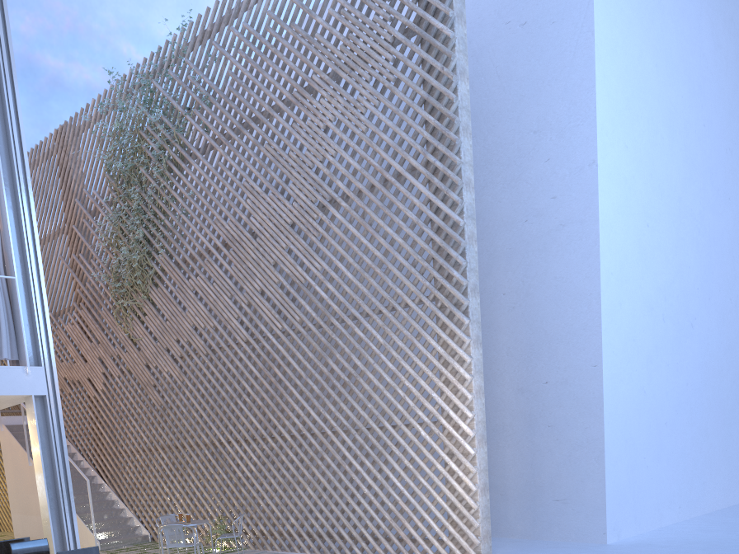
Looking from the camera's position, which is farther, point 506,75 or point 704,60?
point 704,60

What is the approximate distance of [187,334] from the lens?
607 centimetres

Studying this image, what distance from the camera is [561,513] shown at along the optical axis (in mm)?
4655

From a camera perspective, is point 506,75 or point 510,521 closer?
point 510,521

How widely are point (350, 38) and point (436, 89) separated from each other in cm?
76

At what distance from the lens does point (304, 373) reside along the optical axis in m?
5.09

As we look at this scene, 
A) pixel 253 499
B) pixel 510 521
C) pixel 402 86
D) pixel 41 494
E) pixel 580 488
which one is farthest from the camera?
pixel 402 86

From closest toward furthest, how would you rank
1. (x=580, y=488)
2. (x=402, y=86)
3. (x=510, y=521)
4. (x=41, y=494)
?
(x=41, y=494) < (x=580, y=488) < (x=510, y=521) < (x=402, y=86)

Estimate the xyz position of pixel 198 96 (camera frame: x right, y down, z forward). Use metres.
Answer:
(-1.34, -1.30, 6.19)

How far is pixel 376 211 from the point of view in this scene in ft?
16.1

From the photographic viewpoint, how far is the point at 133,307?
22.0ft

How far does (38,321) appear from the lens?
4.17 metres

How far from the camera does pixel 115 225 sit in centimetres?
683

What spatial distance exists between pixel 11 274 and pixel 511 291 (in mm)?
3283

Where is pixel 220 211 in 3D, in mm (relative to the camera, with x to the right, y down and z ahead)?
(-1184, -473, 5975)

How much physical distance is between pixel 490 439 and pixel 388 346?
49.7 inches

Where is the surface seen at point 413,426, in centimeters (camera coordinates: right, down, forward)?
(29, 92, 439)

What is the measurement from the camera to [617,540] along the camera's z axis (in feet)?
14.6

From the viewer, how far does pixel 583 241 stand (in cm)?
491

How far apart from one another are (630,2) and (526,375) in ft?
8.14

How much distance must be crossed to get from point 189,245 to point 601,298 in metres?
3.36

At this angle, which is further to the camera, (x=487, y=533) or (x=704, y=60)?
(x=704, y=60)

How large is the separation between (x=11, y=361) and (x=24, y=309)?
1.04 ft
